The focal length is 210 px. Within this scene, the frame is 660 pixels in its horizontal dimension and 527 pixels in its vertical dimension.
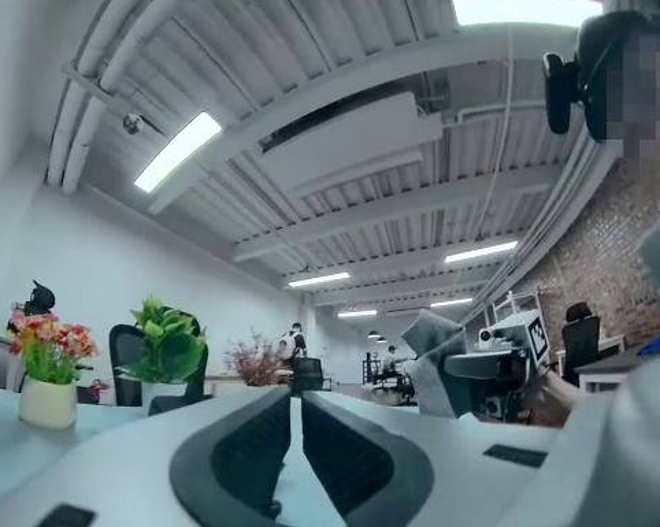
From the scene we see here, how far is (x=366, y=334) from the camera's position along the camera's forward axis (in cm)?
590.8

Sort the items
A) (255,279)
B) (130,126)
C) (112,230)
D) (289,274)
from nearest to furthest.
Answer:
(130,126), (112,230), (255,279), (289,274)

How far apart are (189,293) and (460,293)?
7.424 m

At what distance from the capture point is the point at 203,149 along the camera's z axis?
2.124 metres

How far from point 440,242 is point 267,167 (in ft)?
13.625

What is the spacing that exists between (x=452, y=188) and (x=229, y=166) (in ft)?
10.765

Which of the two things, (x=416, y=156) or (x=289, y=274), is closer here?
(x=416, y=156)

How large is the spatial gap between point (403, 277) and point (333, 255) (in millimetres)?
2235

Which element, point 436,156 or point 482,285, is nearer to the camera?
point 436,156

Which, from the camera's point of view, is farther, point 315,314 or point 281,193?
point 315,314

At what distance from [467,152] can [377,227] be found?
205.6 centimetres

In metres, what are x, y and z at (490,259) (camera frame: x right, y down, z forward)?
(4.538, -0.205, 5.238)

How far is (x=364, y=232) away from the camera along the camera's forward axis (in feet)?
13.928

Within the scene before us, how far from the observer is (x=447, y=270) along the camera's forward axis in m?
5.653

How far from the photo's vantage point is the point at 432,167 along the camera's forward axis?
9.242 ft

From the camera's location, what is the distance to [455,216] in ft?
12.645

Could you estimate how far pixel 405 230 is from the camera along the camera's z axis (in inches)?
167.64

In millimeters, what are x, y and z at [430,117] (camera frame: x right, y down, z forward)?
(1011, -1435, 1773)

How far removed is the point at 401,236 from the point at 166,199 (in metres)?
4.402

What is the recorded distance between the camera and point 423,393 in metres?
0.225

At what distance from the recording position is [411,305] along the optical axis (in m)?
5.960

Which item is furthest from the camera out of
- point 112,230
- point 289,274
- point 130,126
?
point 289,274

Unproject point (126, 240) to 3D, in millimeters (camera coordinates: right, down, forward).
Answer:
(-3004, -442, 2234)
